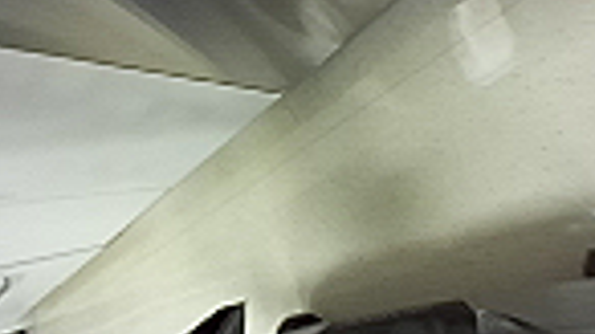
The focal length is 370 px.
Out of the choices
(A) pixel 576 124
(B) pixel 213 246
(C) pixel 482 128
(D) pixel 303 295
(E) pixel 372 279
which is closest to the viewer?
(A) pixel 576 124

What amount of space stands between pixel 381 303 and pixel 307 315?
6.32 inches

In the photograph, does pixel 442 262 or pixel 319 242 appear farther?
pixel 319 242

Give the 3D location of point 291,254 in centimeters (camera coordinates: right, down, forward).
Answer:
(-1.5, 21.7, 91.6)

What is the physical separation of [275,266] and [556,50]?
0.749 m

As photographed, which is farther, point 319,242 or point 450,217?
point 319,242

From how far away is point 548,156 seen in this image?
59.4 cm

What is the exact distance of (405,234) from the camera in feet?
2.430

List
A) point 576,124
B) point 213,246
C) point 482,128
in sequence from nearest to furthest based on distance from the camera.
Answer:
point 576,124, point 482,128, point 213,246

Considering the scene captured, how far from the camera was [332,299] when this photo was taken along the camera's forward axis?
33.40 inches

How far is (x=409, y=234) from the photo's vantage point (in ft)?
2.415

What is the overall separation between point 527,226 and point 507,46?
1.011 feet

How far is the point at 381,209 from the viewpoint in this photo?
0.770 meters

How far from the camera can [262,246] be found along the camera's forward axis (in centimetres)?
97.8

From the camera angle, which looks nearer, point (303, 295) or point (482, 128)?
point (482, 128)

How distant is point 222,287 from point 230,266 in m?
0.079

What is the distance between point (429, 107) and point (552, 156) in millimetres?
218

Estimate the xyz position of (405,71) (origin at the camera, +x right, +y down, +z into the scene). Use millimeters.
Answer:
(215, -191, 724)

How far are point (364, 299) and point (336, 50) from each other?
1.742 ft

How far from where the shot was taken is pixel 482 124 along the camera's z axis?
0.652m

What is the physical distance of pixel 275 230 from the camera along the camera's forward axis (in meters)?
0.948

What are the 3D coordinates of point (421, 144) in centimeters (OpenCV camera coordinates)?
(24.3, -4.4, 71.6)

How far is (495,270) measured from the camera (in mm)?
645
